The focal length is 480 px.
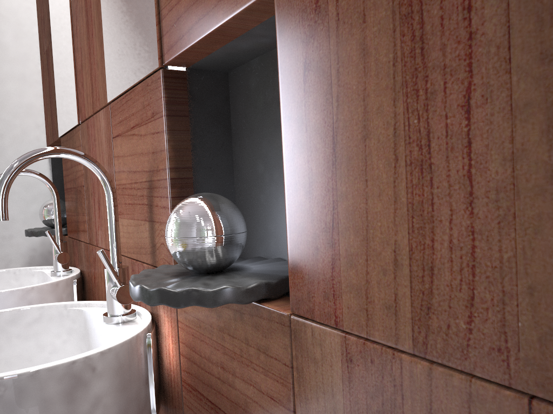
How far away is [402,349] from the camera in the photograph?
36 cm

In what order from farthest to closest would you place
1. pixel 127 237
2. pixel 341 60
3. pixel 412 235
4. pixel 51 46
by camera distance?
pixel 51 46 > pixel 127 237 > pixel 341 60 > pixel 412 235

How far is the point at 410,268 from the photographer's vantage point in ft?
1.12

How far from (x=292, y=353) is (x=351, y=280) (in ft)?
0.43

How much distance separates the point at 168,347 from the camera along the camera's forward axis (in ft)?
2.60

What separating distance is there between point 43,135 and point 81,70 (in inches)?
27.8

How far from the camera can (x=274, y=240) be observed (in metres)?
0.71

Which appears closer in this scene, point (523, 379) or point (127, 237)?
point (523, 379)

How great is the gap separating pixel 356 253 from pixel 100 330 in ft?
2.03

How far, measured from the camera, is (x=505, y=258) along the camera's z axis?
0.28m

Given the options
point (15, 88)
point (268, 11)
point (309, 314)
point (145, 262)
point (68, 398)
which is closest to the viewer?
point (309, 314)

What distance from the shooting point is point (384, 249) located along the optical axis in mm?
362

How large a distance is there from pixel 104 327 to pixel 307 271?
515 millimetres

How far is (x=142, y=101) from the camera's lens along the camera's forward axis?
0.82 meters

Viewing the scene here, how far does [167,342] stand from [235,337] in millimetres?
259

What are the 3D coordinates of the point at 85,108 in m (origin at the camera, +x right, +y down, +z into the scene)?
(-0.47, -0.24, 1.19)

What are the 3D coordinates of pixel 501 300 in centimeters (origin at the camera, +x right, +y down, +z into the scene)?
(13, 6, 29)

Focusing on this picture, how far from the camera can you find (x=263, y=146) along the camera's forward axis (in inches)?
28.3

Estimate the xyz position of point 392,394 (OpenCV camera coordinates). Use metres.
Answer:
(0.09, 0.14, 0.37)

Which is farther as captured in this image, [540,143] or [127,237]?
[127,237]

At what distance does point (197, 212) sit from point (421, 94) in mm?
320

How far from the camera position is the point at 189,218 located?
57 centimetres
